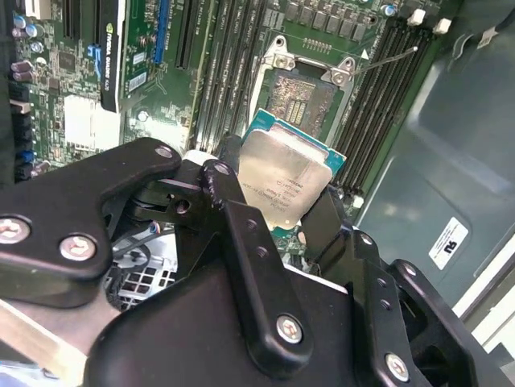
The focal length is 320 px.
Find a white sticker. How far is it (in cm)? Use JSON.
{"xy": [455, 233], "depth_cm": 19.0}
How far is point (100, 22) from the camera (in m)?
0.172
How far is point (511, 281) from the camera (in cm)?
15.3
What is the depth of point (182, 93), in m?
0.258
